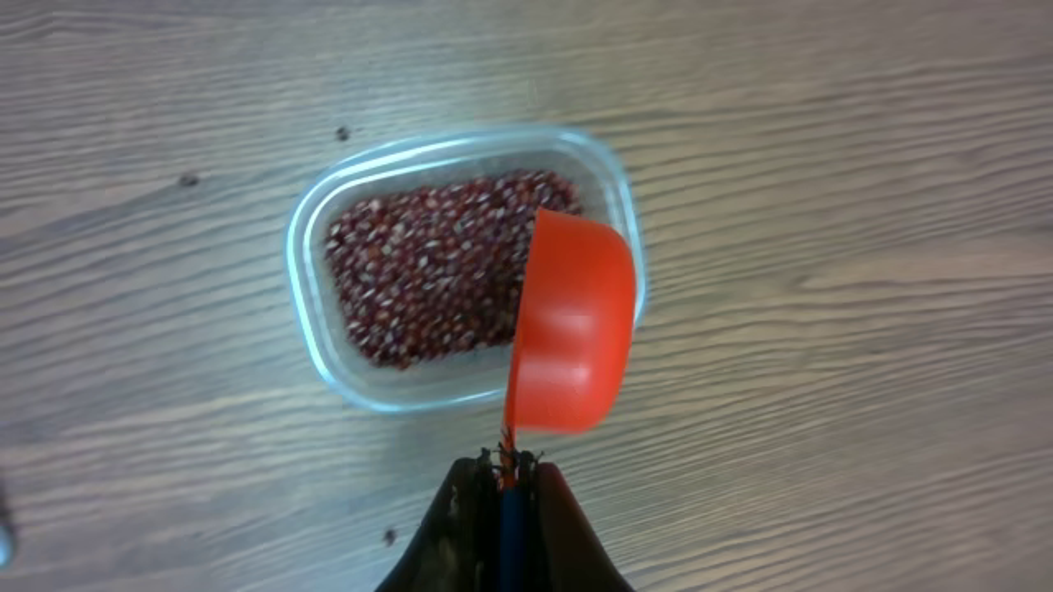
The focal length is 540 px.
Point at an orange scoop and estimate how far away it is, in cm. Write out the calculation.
Location: (579, 280)
Opposite edges: (558, 430), (591, 223)
Size in pixels = √((591 − 558)² + (430 − 223)²) = 210 px
Real size ≈ 5.4 cm
Depth = focal length × real size ÷ size in pixels = 540 × 5.4 ÷ 210 = 13.9 cm
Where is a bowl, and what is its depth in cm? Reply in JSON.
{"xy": [440, 158], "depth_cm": 23.7}
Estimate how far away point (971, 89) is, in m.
0.361
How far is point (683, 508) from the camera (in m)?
0.350
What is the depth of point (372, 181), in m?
0.238
